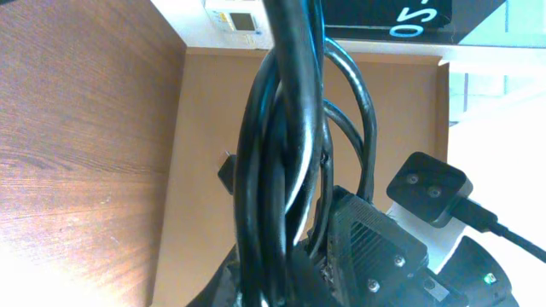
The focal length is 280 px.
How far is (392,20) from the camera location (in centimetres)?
73.9

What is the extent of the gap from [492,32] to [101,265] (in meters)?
1.12

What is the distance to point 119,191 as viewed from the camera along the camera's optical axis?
61.3 centimetres

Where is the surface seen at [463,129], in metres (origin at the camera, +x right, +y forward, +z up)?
(1.140, 1.646, 0.149)

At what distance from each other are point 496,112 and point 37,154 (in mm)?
1709

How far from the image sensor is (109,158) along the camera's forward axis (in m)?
0.57

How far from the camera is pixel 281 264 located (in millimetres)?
81

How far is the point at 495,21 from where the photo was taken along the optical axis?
697 millimetres

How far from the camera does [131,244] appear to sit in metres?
0.68

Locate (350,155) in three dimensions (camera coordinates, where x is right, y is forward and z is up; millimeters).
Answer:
(227, 820, -5)

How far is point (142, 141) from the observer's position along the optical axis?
69.1cm

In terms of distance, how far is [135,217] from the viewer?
2.246 feet

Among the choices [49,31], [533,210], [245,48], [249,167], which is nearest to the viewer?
[249,167]

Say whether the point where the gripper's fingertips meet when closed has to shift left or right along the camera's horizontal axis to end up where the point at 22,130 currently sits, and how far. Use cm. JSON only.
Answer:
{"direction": "left", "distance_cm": 35.6}

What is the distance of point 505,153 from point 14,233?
2224mm

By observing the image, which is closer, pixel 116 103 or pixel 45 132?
pixel 45 132

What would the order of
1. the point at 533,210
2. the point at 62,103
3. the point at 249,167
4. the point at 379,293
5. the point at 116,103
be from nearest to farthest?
the point at 249,167, the point at 379,293, the point at 62,103, the point at 116,103, the point at 533,210

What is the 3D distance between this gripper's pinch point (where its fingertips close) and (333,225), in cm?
5.2

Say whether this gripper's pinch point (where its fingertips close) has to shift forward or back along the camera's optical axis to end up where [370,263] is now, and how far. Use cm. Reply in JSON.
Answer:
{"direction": "forward", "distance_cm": 6.1}

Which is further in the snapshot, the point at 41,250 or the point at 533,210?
the point at 533,210

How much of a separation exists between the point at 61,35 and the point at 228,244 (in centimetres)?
61.8

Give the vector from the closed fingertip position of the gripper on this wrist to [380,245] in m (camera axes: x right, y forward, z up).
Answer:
(0.061, 0.060, -0.018)

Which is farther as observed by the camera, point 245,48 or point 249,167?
point 245,48

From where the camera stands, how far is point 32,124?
1.323ft

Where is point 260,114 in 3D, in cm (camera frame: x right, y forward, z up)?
(-0.4, 8.0, 1.1)

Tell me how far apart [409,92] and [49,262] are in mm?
933

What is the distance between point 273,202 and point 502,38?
1.00 meters
